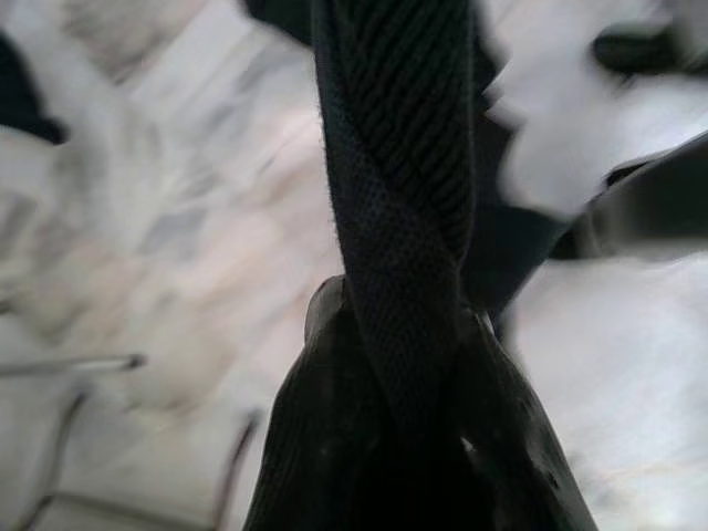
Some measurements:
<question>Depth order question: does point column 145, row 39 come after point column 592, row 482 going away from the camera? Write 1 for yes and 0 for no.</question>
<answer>1</answer>
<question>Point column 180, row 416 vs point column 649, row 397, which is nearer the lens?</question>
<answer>point column 649, row 397</answer>
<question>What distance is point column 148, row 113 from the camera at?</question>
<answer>93.2 cm</answer>
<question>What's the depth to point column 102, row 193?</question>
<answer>97.8 cm</answer>
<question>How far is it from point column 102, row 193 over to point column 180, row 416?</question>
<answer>52.1 cm</answer>
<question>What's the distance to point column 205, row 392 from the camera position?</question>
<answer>92.8 cm</answer>
